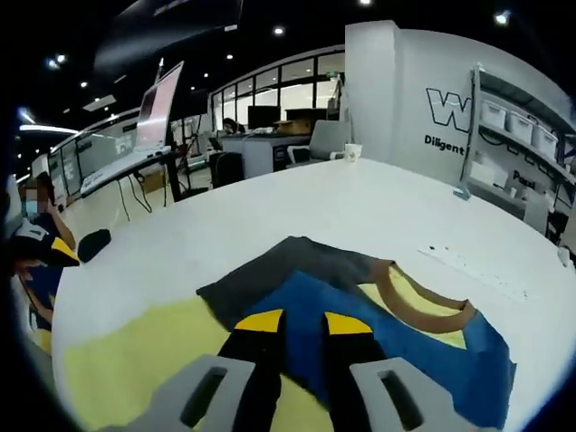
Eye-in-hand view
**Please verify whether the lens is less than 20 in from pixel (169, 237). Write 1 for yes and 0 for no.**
1

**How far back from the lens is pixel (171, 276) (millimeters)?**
~206 mm

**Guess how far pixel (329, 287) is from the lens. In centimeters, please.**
~18.3 cm

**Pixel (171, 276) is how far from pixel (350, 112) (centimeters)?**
~251.7 cm

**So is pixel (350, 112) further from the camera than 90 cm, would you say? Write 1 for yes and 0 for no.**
1

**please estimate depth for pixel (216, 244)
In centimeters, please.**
~26.8 cm

